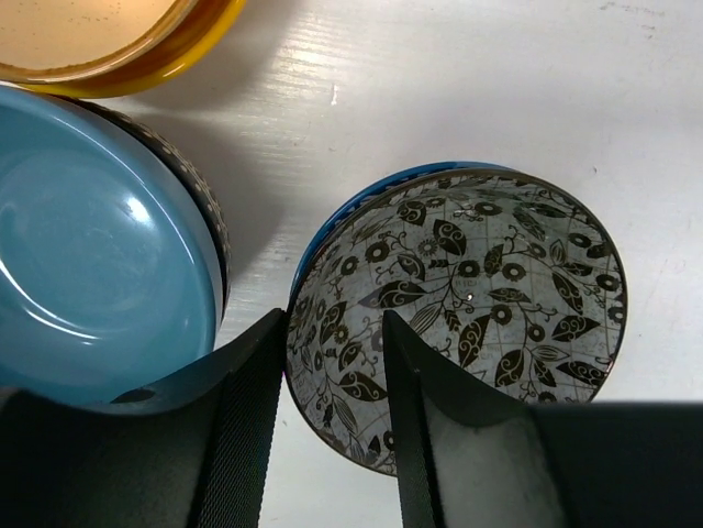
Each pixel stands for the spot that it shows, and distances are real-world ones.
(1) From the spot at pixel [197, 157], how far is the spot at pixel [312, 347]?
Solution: ~99 millimeters
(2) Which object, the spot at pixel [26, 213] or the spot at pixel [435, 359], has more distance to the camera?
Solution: That would be the spot at pixel [26, 213].
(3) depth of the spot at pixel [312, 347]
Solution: Roughly 159 millimeters from the viewpoint.
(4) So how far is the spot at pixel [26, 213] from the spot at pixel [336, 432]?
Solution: Just about 136 millimeters.
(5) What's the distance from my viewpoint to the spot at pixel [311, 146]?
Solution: Maybe 189 millimeters.
